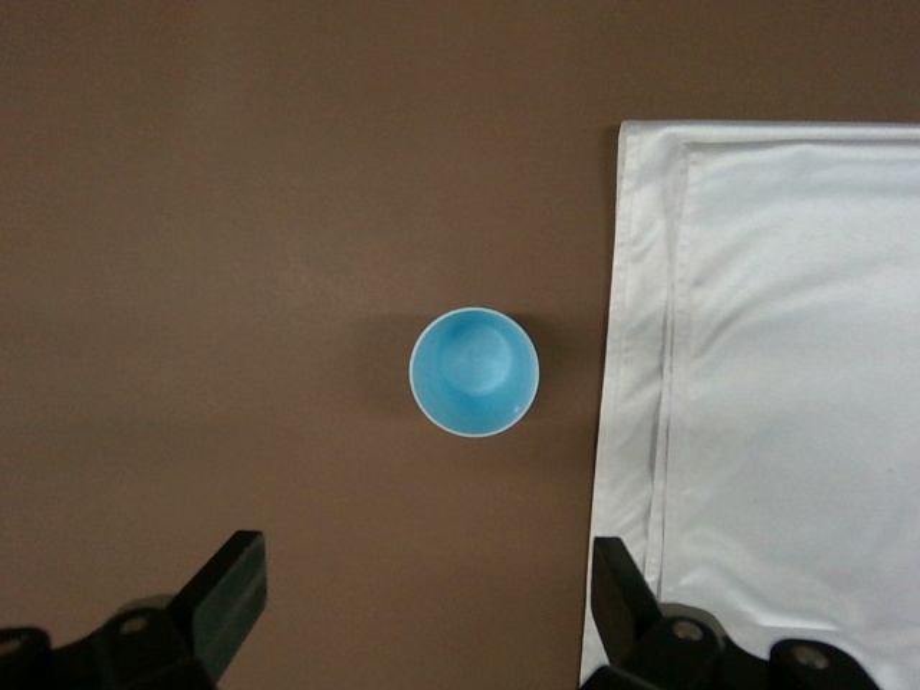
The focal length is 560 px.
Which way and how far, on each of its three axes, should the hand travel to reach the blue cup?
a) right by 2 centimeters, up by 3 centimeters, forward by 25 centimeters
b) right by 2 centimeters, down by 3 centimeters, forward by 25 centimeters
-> a
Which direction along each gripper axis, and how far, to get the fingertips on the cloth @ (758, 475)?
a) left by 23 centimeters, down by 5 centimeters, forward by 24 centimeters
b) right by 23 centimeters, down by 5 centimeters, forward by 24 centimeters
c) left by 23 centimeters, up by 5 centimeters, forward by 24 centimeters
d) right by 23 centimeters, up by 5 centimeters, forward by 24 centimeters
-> b
